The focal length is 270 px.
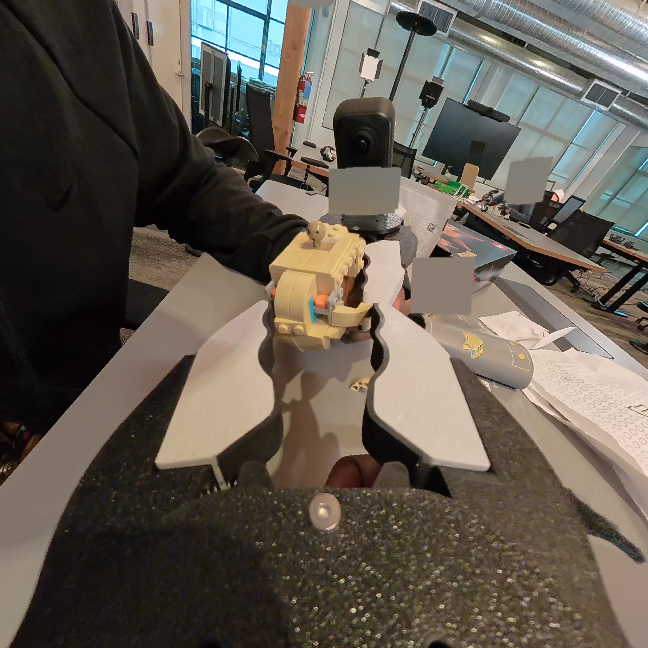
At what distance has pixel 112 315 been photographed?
24.8cm

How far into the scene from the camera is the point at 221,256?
1.145ft

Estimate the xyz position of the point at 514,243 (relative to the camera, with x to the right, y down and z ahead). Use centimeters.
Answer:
(163.3, -69.2, 232.6)

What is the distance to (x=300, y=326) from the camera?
4.98 inches

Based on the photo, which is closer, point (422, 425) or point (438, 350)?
point (422, 425)

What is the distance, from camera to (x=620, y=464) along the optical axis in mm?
252

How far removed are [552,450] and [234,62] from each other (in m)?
6.218

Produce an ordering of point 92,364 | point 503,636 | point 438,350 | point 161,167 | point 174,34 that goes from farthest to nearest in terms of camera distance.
1. point 174,34
2. point 161,167
3. point 92,364
4. point 438,350
5. point 503,636

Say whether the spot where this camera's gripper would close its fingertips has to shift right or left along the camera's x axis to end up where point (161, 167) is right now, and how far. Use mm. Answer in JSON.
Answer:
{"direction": "left", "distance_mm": 169}

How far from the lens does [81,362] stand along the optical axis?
21.0 cm

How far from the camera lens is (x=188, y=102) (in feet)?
10.980

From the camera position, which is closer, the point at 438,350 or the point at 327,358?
the point at 438,350

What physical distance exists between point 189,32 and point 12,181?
4504 mm

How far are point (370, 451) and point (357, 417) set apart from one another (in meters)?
0.158

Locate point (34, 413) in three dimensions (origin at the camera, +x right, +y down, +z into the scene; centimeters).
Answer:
(-17.8, 5.5, 16.7)

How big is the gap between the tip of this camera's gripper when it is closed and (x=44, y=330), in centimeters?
18.3

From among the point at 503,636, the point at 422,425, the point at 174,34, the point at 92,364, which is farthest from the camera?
the point at 174,34

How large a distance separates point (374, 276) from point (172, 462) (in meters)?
0.144

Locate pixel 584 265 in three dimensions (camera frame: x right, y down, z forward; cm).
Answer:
(205.0, -46.1, 214.0)

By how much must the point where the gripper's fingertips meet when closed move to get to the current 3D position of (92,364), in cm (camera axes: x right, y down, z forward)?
(-18.8, 4.2, 7.8)

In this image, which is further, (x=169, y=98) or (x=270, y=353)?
(x=169, y=98)

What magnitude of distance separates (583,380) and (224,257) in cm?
46.0

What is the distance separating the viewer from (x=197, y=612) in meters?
0.039

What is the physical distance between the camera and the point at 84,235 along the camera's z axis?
7.64 inches

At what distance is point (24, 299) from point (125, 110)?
0.523 feet

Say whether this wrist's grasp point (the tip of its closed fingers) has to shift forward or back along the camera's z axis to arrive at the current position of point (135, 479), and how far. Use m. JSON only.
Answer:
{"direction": "back", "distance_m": 0.087}

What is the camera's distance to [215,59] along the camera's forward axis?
139.1cm
